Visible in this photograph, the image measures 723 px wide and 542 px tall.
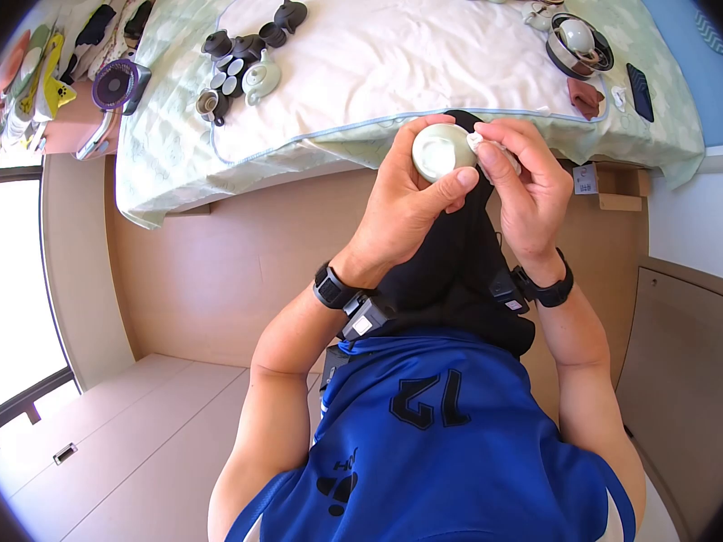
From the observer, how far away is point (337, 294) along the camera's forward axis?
0.931 ft

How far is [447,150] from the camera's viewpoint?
210mm

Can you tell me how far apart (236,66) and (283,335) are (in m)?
0.59

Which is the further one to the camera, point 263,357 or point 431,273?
point 431,273

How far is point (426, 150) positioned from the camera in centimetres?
22.3

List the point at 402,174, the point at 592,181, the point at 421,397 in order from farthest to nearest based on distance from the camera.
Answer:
1. the point at 592,181
2. the point at 421,397
3. the point at 402,174

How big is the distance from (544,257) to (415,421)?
21.6 centimetres

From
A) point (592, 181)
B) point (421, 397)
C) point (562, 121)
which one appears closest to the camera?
point (421, 397)

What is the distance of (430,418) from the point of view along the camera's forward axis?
0.28 m

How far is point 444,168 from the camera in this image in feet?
0.73

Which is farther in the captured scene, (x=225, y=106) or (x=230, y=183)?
(x=230, y=183)

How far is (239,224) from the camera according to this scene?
44.53 inches

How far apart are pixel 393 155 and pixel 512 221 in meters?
0.12

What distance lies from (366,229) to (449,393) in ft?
0.73

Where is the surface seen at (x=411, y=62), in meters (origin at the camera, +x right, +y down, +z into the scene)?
(0.096, -0.409, 0.429)

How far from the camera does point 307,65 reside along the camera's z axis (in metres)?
0.47

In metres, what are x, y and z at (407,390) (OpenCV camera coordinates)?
(0.052, 0.137, 0.297)

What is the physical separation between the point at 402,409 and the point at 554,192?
10.25 inches

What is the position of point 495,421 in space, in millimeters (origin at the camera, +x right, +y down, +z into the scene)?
(153, 173, 258)

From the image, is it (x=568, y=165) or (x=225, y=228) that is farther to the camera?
(x=225, y=228)

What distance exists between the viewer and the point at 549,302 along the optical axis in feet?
0.86

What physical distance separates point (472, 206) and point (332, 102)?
0.33 m

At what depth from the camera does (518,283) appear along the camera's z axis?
0.28 meters
